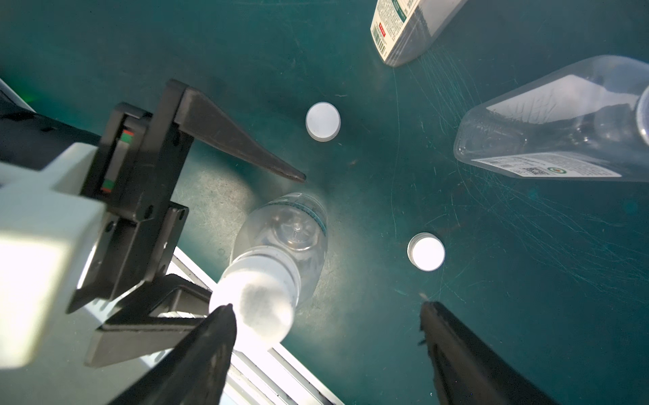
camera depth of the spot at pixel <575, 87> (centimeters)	14.7
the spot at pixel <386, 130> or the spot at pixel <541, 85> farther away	spot at pixel <386, 130>
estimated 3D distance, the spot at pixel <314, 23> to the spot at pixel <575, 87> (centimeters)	24.0
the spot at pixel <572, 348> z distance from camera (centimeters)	28.4
